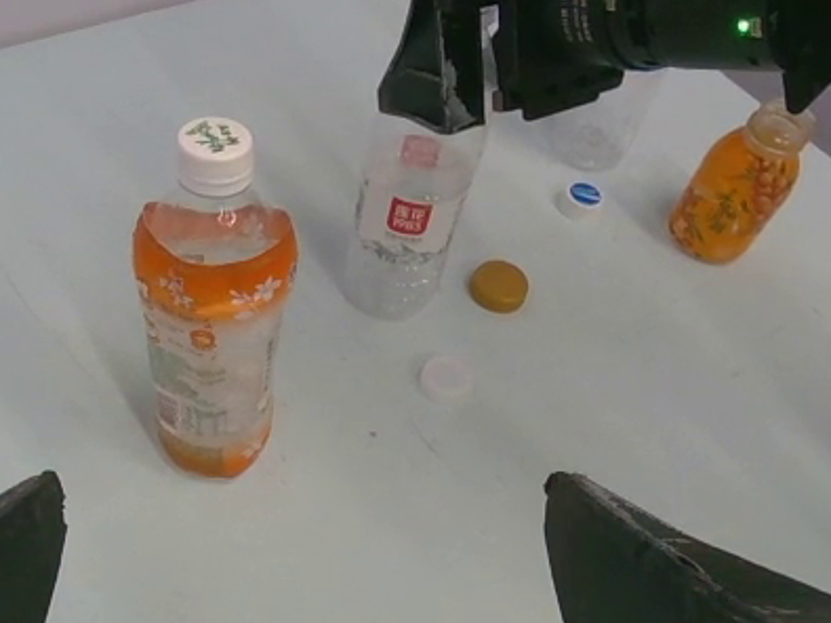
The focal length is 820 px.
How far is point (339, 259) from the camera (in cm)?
58.3
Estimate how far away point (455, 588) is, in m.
0.457
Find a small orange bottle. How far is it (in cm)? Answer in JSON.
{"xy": [737, 188], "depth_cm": 57.1}
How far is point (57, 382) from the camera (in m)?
0.502
